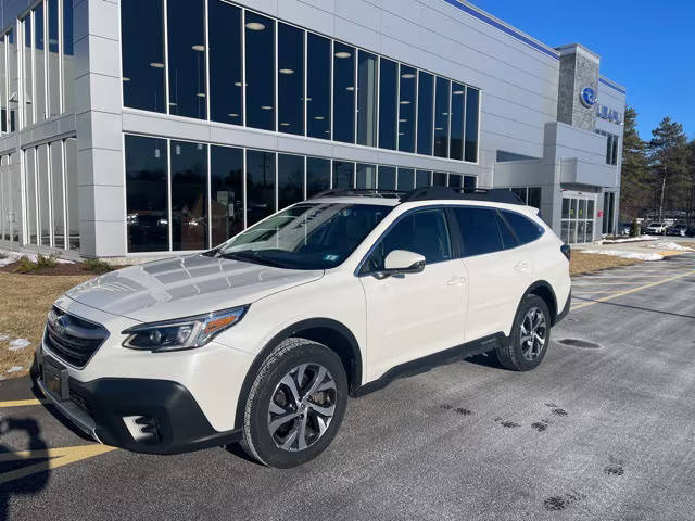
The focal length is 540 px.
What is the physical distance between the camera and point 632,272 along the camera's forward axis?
16453 millimetres

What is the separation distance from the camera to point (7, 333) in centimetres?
643

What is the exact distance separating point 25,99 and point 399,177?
13177 mm

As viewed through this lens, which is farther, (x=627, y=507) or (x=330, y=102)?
(x=330, y=102)

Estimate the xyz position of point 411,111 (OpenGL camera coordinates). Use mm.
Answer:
(2559, 6016, -21625)

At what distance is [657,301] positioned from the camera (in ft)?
35.3

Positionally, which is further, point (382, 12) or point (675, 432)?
point (382, 12)

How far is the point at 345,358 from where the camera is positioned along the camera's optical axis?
3.79 meters

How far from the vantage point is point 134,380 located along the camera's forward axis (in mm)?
2902

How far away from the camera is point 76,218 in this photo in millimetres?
14273

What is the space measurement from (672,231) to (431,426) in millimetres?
66943

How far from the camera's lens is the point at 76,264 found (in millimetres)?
12938

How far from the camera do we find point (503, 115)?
26797 millimetres

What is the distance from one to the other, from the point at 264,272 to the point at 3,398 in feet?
8.71

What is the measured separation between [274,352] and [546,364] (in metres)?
3.86

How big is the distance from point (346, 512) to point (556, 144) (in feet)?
84.1

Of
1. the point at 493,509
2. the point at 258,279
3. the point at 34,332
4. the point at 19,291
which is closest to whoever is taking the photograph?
the point at 493,509

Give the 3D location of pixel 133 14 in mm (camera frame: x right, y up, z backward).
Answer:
(-5366, 6154, -13430)

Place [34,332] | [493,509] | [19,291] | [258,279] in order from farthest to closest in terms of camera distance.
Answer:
[19,291] → [34,332] → [258,279] → [493,509]

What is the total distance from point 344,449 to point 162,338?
5.02 ft

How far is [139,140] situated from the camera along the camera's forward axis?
13.7 meters

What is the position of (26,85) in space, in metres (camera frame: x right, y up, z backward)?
(-10.28, 5.62, -17.19)

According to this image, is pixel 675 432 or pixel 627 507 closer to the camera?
pixel 627 507
